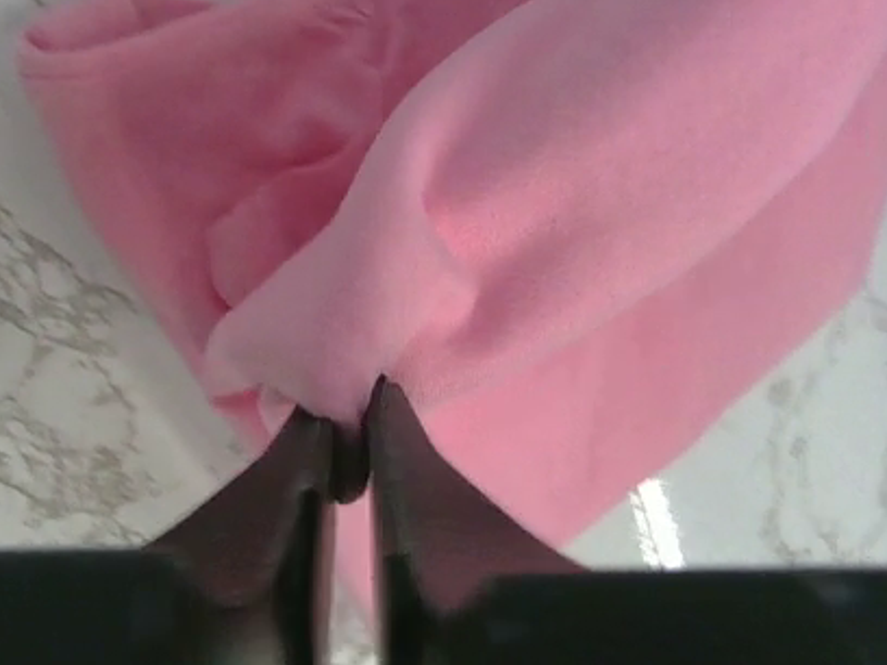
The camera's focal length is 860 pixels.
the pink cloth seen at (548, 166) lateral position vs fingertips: 3.6 cm to the right.
